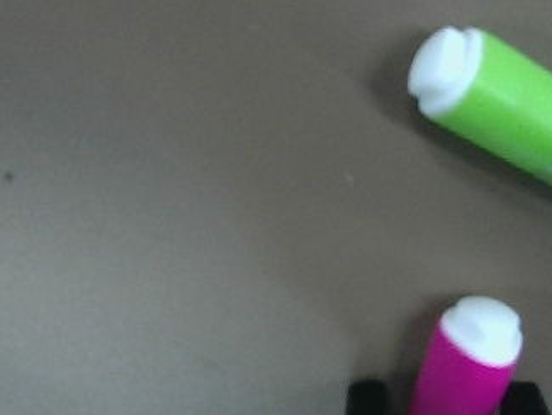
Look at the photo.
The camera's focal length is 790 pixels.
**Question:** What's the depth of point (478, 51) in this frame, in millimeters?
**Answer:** It's roughly 110 millimeters from the lens.

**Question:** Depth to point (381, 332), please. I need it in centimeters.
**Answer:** It's roughly 14.6 centimeters from the lens.

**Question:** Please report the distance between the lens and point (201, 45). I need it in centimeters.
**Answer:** Maybe 12.1 centimeters.

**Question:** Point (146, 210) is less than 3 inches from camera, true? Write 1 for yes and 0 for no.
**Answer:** 0

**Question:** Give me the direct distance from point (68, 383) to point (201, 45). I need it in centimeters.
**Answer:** My estimate is 6.8 centimeters.

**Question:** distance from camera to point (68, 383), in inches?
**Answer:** About 5.9 inches.

